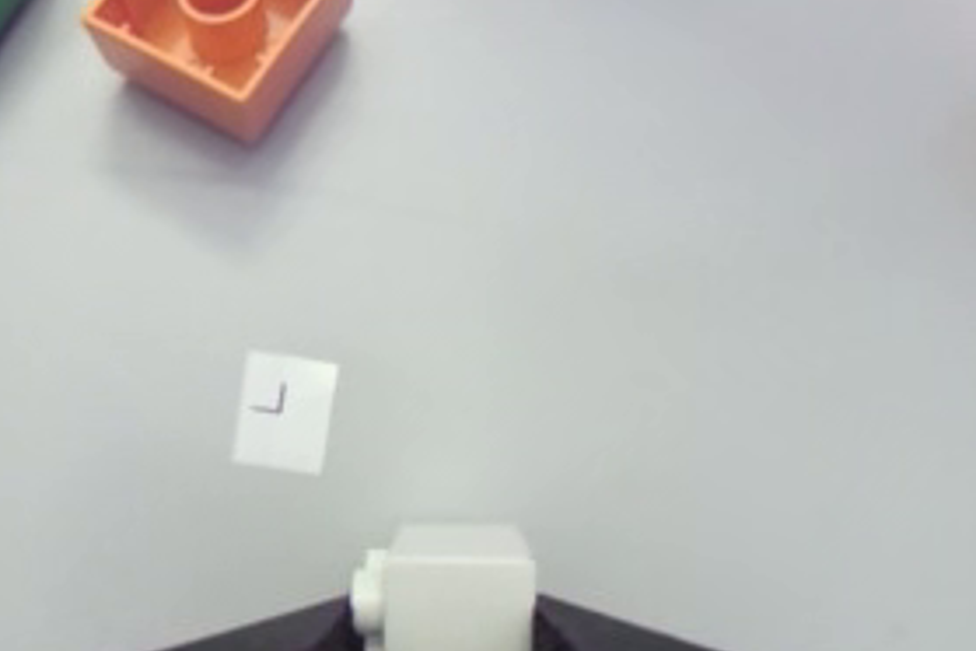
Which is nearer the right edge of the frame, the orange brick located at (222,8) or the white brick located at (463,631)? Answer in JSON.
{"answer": "the white brick"}
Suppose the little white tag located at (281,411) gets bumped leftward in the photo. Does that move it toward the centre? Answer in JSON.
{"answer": "no"}
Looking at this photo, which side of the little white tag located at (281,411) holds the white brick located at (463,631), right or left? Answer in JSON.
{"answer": "right"}
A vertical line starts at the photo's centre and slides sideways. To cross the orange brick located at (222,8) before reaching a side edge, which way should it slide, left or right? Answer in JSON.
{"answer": "left"}
